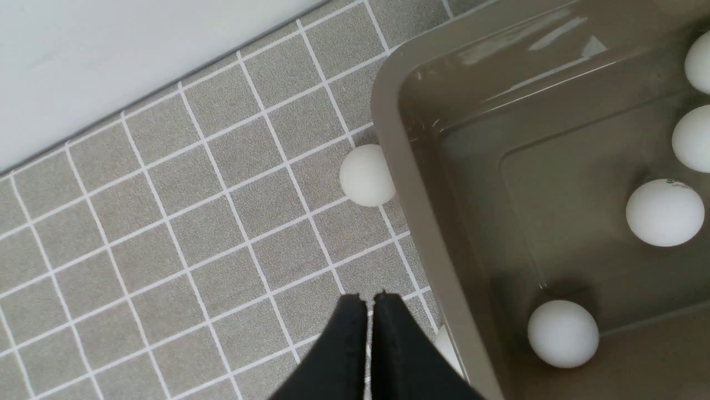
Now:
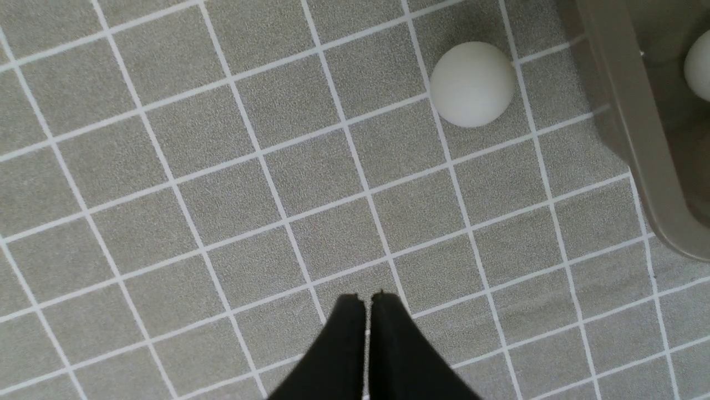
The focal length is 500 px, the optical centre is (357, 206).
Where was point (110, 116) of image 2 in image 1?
[210, 379]
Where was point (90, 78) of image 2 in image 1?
[197, 353]
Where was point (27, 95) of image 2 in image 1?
[155, 368]
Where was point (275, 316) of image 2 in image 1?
out of view
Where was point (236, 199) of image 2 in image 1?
out of view
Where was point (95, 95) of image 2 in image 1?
[200, 364]
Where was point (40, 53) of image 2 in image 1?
[165, 338]
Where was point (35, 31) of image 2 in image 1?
[162, 323]
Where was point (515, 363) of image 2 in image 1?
out of view
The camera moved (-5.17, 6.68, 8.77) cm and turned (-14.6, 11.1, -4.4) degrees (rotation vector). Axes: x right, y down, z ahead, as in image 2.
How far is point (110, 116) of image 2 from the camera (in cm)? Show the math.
Match in image 1: (210, 379)
Lens distortion: small
With the camera's turn undone = (210, 379) rotated by (14.6, -11.1, 4.4) degrees = (99, 237)
Shift in y = 237 - 116 = 121 px
Pixels from centre = 237 - 206 = 31 px
Depth = (focal length × move down - pixels from centre × move ahead) / shift = (500 × 6.68 - 31 × 8.77) / 121 = (3340 - 271.87) / 121 = 3068.13 / 121 = 25.4 cm
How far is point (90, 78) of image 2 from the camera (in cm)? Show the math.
Match in image 1: (197, 353)
Lens distortion: small
With the camera's turn undone = (197, 353) rotated by (14.6, -11.1, 4.4) degrees = (84, 211)
Shift in y = 211 - 78 = 133 px
Pixels from centre = 211 - 206 = 5 px
Depth = (focal length × move down - pixels from centre × move ahead) / shift = (500 × 6.68 - 5 × 8.77) / 133 = (3340 - 43.85) / 133 = 3296.15 / 133 = 24.8 cm
